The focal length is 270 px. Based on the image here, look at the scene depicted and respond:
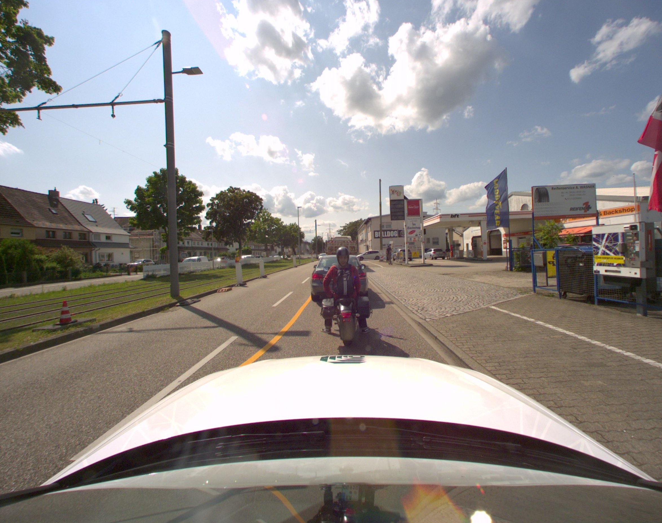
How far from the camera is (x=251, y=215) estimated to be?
1686 inches

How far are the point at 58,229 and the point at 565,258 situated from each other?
153 feet

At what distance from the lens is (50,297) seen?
12759 mm

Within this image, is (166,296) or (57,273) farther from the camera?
(57,273)

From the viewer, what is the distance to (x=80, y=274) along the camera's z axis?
25376 millimetres

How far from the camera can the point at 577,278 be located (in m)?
6.58

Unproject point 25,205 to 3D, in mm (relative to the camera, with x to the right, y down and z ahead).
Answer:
(-35290, -6483, 32450)

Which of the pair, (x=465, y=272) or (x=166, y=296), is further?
(x=465, y=272)

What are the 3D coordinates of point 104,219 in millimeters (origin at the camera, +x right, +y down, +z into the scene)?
(-34465, -6360, 42543)

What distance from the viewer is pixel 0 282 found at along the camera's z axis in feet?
64.1

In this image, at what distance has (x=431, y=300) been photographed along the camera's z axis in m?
8.06

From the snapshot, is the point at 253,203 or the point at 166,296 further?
the point at 253,203

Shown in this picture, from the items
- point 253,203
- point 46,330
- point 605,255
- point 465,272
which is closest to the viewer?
point 605,255

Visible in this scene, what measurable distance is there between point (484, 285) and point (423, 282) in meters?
2.50

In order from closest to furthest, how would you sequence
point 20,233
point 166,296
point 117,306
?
point 117,306 → point 166,296 → point 20,233

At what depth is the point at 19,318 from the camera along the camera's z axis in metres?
8.28

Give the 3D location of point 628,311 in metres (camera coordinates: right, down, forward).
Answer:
(6.39, 1.05, 5.72)

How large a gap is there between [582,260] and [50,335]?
11902mm

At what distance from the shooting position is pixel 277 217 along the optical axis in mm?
62903

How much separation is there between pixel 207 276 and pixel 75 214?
99.4 feet

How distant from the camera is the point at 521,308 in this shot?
6.31 metres

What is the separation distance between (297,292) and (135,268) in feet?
110

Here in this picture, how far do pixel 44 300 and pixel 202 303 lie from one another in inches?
323
